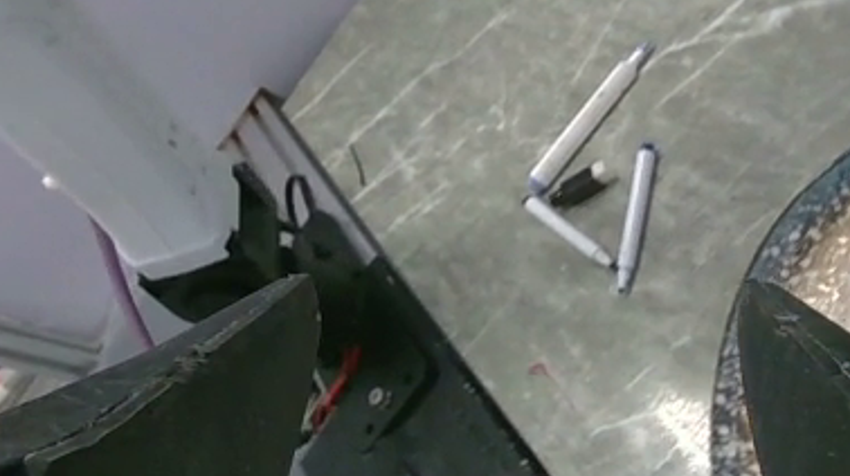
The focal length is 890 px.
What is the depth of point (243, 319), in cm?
11.9
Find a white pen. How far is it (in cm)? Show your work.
Location: (619, 81)
Edge pixels: (530, 191), (648, 44)
Span in the image = sqrt((648 - 530)^2 + (191 - 44)^2) = 189 px
Real span: about 11.3 cm
Depth = focal length * real span / span in the image = 890 * 11.3 / 189 = 53.2 cm
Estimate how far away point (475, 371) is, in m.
0.514
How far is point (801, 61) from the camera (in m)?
0.456
